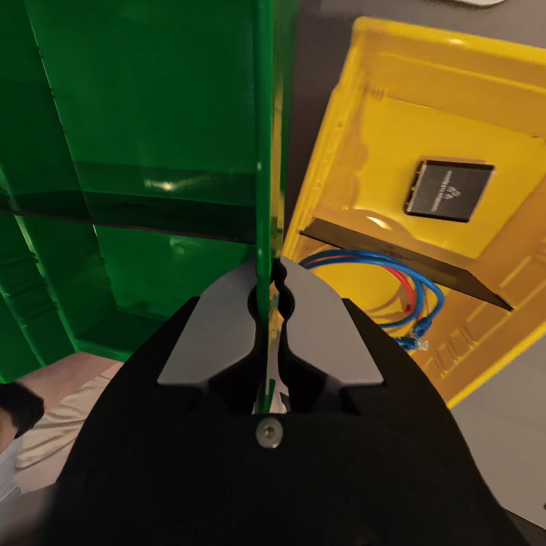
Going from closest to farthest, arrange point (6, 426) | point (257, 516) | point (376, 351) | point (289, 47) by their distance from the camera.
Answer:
point (257, 516) < point (376, 351) < point (289, 47) < point (6, 426)

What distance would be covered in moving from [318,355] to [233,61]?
167 mm

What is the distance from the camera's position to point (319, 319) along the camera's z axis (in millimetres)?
86

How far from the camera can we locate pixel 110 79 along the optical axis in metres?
0.157

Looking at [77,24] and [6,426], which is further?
[6,426]

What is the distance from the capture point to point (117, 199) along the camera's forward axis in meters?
0.183

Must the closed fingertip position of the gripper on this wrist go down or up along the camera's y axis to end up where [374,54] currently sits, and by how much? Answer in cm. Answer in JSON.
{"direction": "up", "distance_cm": 14.3}

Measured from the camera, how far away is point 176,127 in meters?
0.160

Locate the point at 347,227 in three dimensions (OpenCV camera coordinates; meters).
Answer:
(0.094, -0.057, 0.286)

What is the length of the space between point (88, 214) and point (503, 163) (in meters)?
0.348

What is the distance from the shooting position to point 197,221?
138 millimetres

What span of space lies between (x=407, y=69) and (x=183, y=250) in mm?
218

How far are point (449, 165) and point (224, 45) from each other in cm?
20.9

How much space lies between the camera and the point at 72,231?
0.660 ft

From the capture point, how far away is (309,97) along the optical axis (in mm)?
241

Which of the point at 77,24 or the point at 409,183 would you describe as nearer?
the point at 77,24

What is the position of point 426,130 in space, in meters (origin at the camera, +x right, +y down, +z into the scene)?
(0.149, -0.139, 0.222)

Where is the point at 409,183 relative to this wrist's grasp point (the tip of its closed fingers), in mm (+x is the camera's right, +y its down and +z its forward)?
(148, -89, 101)

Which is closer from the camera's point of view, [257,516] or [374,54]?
[257,516]

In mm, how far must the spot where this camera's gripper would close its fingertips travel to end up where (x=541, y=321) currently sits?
215

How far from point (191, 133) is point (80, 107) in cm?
9.2

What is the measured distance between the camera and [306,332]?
0.080m

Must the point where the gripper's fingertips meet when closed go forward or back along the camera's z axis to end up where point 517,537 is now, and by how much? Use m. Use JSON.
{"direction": "back", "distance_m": 0.105}

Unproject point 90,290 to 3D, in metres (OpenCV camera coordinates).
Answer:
(-0.178, 0.017, 0.223)

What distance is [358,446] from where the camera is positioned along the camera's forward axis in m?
0.048

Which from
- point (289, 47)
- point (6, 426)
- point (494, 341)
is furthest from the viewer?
point (6, 426)

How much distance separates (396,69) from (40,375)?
471mm
